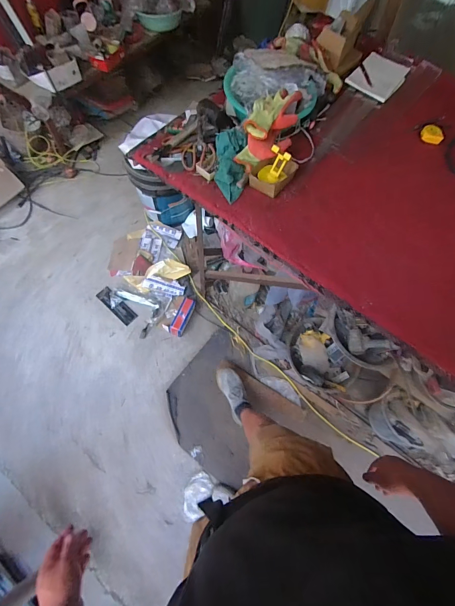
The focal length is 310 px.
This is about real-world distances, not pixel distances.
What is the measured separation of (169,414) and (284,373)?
610mm

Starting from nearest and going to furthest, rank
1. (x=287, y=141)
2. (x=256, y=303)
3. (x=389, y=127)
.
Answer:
(x=287, y=141) < (x=389, y=127) < (x=256, y=303)

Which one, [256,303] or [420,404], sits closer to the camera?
[420,404]

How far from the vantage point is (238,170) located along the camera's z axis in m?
0.983

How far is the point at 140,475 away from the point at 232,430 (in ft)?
1.519

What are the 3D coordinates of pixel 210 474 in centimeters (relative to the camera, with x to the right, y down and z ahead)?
(-7.9, 77.6, 138.4)

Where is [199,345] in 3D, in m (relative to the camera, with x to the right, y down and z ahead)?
(-0.154, 0.232, 1.670)

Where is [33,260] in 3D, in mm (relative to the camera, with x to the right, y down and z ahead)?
(-1148, -249, 1807)

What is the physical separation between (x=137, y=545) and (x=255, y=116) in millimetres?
1703

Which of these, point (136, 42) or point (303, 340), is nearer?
point (303, 340)

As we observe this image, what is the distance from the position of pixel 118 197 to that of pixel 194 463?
64.73 inches

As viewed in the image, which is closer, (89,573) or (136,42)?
(89,573)

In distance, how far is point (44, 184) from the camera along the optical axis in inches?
79.37

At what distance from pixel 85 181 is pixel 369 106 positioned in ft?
5.573

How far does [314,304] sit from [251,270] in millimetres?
449

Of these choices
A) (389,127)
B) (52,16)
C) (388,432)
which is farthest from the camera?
(52,16)

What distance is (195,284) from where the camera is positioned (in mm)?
1753

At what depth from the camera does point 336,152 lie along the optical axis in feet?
3.552

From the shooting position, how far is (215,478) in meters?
1.374

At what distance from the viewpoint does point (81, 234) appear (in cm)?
187.6

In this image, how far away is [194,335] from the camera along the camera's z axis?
1.671 metres

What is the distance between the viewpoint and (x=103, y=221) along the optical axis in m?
1.906

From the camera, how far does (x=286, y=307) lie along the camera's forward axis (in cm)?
168.0
